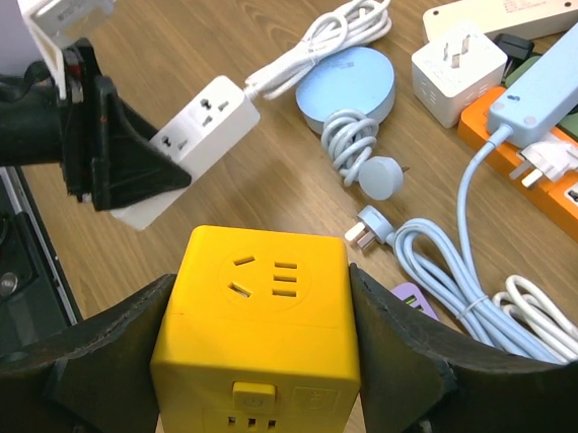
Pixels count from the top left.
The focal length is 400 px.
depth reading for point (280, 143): 45.4 centimeters
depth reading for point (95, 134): 27.6 centimeters
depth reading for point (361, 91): 40.6 centimeters
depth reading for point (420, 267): 33.6 centimeters
